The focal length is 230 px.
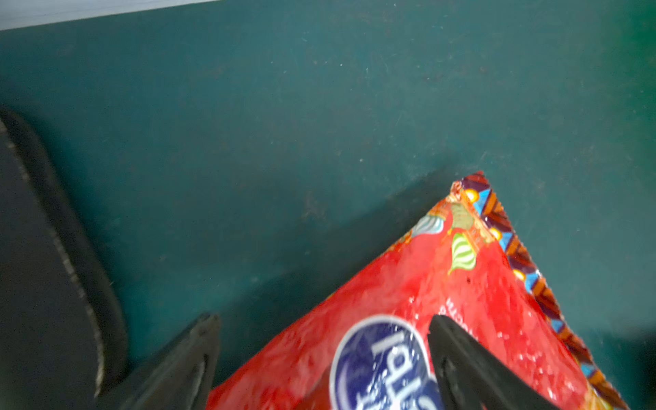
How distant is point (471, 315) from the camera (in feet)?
0.40

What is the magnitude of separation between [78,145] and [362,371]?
0.20 meters

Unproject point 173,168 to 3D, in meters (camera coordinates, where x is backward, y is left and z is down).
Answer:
(-0.145, 0.096, -0.018)

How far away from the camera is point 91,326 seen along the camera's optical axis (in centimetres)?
11.7

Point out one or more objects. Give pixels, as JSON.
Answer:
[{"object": "red film", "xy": [425, 284]}]

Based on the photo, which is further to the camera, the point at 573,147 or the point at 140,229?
the point at 573,147

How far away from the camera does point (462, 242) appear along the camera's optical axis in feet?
0.44

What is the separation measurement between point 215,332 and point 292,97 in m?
0.14

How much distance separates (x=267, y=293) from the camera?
0.465 feet

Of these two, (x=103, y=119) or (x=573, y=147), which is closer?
(x=103, y=119)

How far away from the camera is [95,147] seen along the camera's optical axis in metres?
0.14

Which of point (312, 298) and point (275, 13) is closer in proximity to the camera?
point (312, 298)

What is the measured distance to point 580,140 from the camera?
0.17m

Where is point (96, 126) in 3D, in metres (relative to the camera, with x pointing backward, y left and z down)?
(-0.144, 0.144, -0.043)

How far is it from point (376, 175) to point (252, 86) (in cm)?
10.1

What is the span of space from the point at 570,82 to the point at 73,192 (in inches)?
13.97

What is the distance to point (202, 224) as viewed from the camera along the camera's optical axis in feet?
0.47

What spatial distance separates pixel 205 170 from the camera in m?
0.15
